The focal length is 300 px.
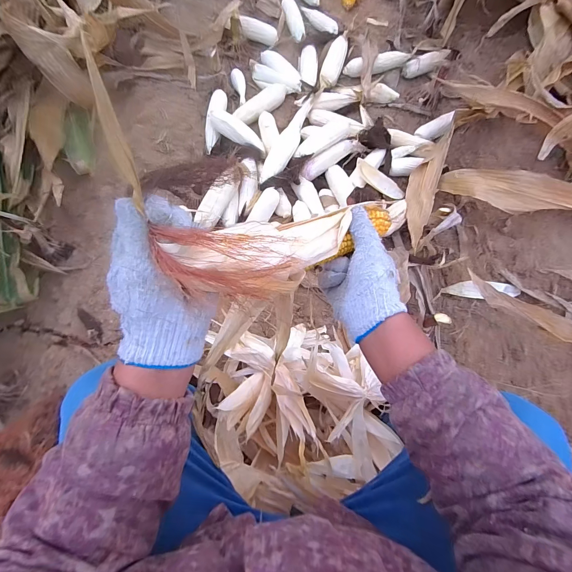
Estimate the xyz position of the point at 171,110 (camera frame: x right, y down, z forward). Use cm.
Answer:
(-35.1, -54.1, 92.2)

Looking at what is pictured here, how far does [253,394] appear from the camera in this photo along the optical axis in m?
0.634

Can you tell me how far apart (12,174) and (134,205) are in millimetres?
850

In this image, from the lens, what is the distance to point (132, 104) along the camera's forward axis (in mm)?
898

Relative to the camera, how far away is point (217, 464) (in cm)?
40.8

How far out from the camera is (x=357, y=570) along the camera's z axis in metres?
0.220

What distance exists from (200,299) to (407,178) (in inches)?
33.91

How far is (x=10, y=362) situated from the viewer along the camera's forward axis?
0.759 m

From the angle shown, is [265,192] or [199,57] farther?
[199,57]

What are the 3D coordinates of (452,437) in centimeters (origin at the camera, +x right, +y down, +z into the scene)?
(15.0, 13.6, 26.9)

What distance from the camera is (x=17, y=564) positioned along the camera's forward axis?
0.724ft

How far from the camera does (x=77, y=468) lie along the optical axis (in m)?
0.237

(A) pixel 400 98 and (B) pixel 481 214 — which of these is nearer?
(B) pixel 481 214

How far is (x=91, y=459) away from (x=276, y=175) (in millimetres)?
745

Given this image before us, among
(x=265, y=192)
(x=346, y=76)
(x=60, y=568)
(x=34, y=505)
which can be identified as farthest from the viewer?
(x=346, y=76)

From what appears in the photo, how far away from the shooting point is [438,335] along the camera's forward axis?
33.18 inches

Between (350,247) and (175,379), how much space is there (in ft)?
0.794

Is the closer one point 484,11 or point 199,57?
point 199,57

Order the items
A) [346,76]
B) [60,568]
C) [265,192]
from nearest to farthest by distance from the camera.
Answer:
[60,568] → [265,192] → [346,76]

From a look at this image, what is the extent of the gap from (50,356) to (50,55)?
764 mm

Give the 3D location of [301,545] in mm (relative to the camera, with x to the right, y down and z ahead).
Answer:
(12, 205, 237)

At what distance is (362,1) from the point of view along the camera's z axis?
113.2 cm

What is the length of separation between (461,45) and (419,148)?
558 mm
